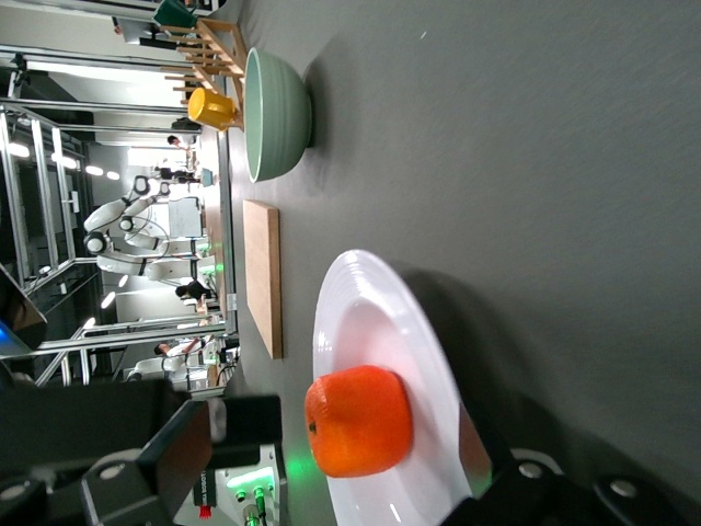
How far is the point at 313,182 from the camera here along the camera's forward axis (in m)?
0.443

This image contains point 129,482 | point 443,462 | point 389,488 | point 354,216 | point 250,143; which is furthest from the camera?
point 250,143

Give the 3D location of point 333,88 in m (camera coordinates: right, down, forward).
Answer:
(-0.017, -0.153, 0.366)

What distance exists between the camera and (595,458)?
0.142m

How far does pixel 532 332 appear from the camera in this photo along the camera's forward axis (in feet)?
0.542

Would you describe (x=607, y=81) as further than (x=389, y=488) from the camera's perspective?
No

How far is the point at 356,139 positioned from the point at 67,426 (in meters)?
0.253

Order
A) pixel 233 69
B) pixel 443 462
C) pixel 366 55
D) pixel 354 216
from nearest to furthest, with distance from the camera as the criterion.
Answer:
pixel 443 462 < pixel 366 55 < pixel 354 216 < pixel 233 69

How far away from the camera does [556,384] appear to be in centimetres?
15.5

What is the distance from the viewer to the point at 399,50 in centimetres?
25.2

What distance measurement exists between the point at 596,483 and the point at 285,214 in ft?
1.701

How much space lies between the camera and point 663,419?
12.0 centimetres

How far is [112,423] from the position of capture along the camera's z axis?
18.4 cm

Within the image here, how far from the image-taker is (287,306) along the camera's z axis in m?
0.602

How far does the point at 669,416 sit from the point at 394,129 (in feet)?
0.669

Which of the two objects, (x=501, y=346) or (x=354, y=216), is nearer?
(x=501, y=346)

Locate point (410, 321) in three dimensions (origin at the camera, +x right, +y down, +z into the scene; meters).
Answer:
(0.024, 0.024, 0.178)

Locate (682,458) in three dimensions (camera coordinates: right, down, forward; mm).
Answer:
(90, 53, 115)

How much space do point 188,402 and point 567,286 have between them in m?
0.139

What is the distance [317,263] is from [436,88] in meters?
0.262

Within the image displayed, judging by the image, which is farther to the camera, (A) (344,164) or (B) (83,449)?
(A) (344,164)

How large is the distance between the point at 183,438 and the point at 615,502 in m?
0.116

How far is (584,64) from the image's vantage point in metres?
0.136
